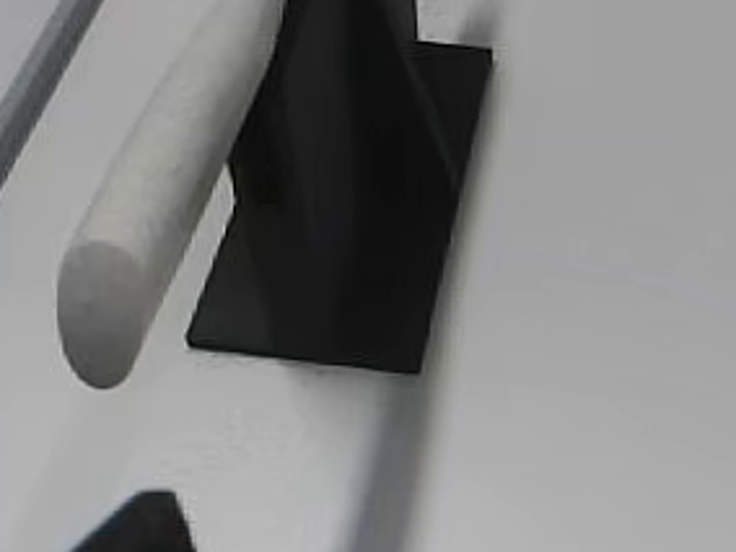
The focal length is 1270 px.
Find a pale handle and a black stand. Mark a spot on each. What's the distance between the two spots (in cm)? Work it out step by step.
Pale handle: pixel (130, 242), depth ≈ 26.1 cm
Black stand: pixel (348, 156), depth ≈ 41.0 cm
Difference in the image plane ≈ 4.5 cm
Depth difference = 41.0 - 26.1 = 14.9 cm
Distance = √(difference in the image plane² + depth difference²) = √(4.5² + 14.9²) = 15.6 cm
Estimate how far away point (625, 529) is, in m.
0.384
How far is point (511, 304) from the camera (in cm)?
43.1
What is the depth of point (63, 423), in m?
0.402
